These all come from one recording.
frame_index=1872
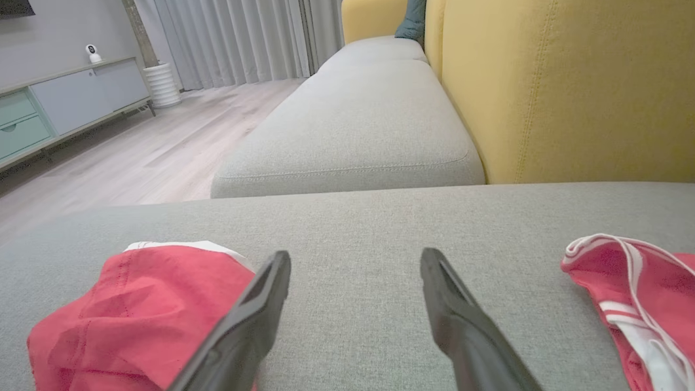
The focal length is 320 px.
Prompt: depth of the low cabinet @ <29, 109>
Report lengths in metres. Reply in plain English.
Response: The low cabinet @ <29, 109> sits 1.96 meters from the camera.

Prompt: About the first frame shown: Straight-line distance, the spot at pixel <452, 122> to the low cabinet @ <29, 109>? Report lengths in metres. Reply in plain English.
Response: The estimated distance from the low cabinet @ <29, 109> to the spot at pixel <452, 122> is 2.51 meters.

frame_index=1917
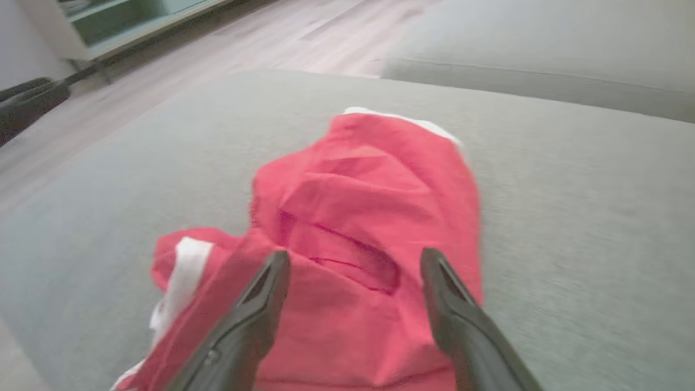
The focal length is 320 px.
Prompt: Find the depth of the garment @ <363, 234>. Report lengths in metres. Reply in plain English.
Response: Looking through the camera, the garment @ <363, 234> is about 0.18 meters away.

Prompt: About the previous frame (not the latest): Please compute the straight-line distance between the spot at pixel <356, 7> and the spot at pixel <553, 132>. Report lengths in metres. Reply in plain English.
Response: The estimated distance from the spot at pixel <553, 132> to the spot at pixel <356, 7> is 2.52 meters.

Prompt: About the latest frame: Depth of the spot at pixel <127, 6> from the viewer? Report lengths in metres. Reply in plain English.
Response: In camera coordinates, the spot at pixel <127, 6> has a depth of 1.90 meters.

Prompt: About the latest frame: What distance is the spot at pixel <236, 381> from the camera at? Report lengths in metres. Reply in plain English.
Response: The distance between the lens and the spot at pixel <236, 381> is 0.07 meters.

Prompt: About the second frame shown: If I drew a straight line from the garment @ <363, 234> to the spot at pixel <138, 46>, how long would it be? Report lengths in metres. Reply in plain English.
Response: Measured in 3D, the distance from the garment @ <363, 234> to the spot at pixel <138, 46> is 2.63 meters.

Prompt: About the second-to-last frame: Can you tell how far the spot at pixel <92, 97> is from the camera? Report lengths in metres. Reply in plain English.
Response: Looking through the camera, the spot at pixel <92, 97> is about 2.38 meters away.

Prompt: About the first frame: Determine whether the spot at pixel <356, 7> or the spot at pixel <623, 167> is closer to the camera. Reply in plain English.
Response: Between the spot at pixel <356, 7> and the spot at pixel <623, 167>, the one that comes first in depth is the spot at pixel <623, 167>.

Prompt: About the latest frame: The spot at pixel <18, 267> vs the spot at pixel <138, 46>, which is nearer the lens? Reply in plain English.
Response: Depth-wise, of the spot at pixel <18, 267> and the spot at pixel <138, 46>, the nearer is the spot at pixel <18, 267>.

